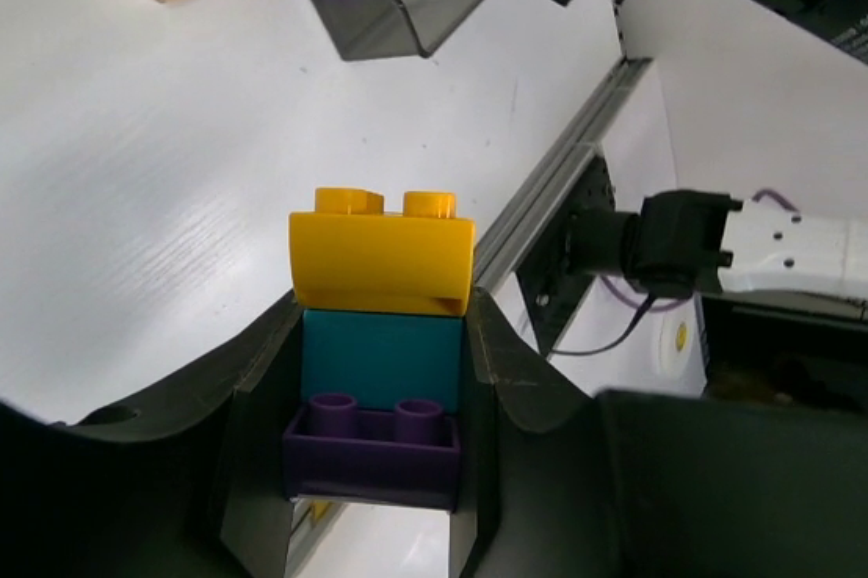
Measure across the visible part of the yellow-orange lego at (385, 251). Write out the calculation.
Physical size ~ 3.5 cm
Edges: (290, 247), (472, 256)
Size in pixels = sqrt((472 - 290)**2 + (256 - 247)**2) = 182 px
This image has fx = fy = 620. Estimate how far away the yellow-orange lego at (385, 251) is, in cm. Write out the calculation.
Distance from the camera = focal length * physical size / size in pixels = 620 * 3.5 / 182 = 11.9 cm
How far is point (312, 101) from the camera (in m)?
0.354
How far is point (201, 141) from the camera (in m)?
0.302
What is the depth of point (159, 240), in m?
0.289
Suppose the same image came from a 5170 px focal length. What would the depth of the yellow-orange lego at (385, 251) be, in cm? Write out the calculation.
Distance from the camera = focal length * physical size / size in pixels = 5170 * 3.5 / 182 = 99.4 cm
